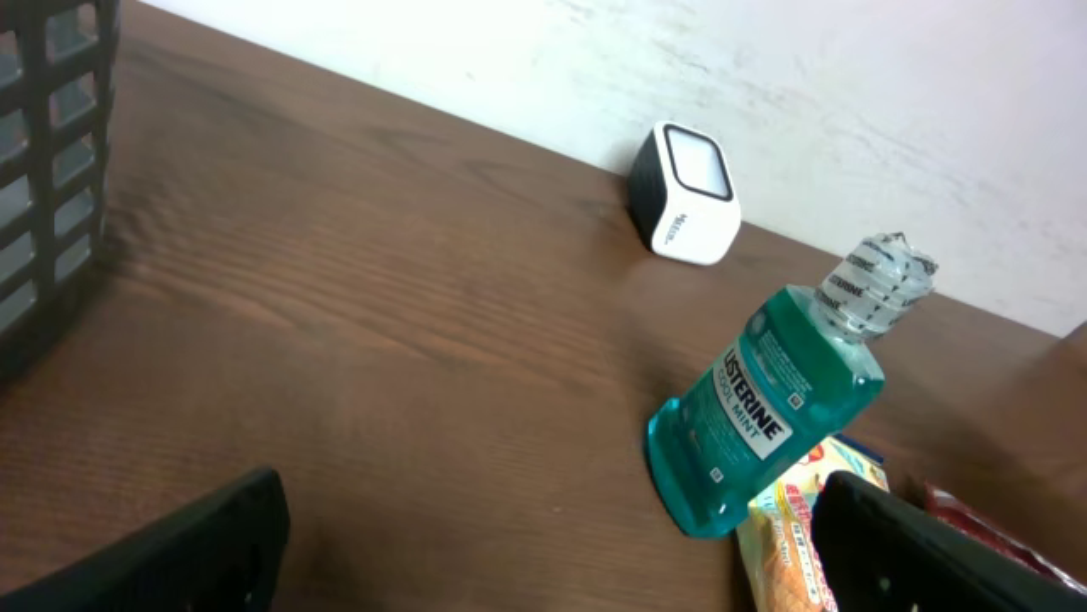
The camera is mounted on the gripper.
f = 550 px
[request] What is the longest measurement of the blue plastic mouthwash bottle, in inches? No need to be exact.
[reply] 7in
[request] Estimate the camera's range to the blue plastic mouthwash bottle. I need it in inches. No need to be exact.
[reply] 10in
